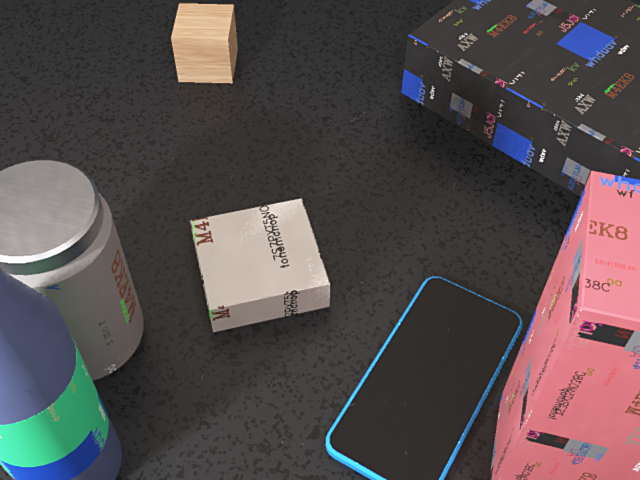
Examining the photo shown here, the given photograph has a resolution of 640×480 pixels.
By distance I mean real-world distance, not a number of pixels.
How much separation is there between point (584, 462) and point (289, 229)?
0.25 m

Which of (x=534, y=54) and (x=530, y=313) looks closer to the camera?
(x=530, y=313)

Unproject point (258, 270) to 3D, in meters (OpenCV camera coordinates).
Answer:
(-0.040, 0.020, 0.527)

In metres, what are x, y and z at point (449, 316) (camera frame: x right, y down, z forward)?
(0.085, 0.050, 0.530)

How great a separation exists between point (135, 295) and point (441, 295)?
20.0cm

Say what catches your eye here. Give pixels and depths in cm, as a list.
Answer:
- cube (205, 43): 64.7 cm
- box (259, 264): 53.0 cm

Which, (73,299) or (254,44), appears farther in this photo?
(254,44)

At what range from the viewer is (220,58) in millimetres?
659

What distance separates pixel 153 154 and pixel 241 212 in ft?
0.38

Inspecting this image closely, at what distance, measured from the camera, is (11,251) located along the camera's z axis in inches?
16.03

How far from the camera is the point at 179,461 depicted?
47.7cm

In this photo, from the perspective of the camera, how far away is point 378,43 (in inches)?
28.06

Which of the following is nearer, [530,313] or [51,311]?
[51,311]

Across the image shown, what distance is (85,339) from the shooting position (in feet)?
1.53

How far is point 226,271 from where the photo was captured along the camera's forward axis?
20.71 inches

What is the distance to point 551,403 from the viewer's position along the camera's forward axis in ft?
1.16

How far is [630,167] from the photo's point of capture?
1.816 ft

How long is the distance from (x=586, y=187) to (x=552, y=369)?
3.07 inches
